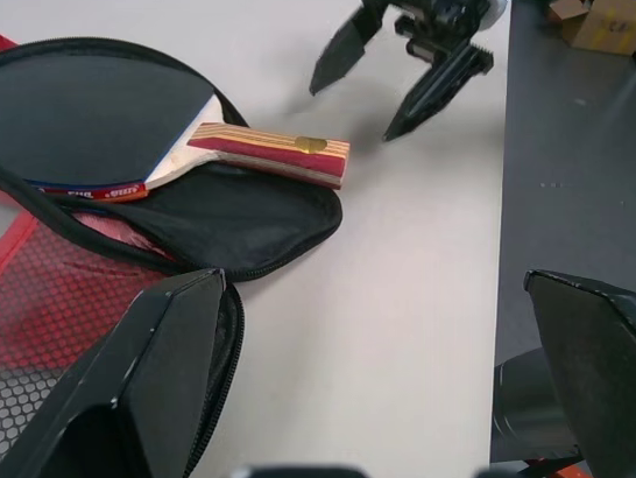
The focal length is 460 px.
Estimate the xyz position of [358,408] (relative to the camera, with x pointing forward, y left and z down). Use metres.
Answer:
(0.210, -0.019, 0.079)

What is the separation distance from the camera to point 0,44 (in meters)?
0.343

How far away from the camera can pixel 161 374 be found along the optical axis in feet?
0.226

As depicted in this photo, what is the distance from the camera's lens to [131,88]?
33.0 centimetres

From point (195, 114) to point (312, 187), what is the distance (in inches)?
3.82

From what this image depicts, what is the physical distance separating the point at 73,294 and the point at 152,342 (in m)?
0.169

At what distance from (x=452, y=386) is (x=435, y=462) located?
0.038m

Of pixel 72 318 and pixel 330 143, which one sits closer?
pixel 72 318

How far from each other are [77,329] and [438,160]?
25.6 cm

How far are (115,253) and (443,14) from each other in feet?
0.741

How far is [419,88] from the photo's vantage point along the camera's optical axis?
28.6 centimetres

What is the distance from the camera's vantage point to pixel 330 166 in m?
0.275

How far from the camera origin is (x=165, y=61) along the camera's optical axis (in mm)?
358

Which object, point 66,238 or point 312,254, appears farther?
point 312,254

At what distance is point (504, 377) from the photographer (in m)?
0.393

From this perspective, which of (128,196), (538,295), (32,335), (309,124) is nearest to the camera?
(538,295)

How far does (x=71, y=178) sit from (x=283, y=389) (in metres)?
0.163

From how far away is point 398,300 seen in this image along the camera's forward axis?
25.3 cm

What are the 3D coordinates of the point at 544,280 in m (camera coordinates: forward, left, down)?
(0.098, -0.050, 0.009)

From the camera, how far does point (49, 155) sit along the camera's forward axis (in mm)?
268

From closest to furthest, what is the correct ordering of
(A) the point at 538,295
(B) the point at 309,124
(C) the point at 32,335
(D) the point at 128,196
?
(A) the point at 538,295, (C) the point at 32,335, (D) the point at 128,196, (B) the point at 309,124

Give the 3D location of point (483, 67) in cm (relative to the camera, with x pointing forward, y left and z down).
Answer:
(29.8, -11.0, -11.4)
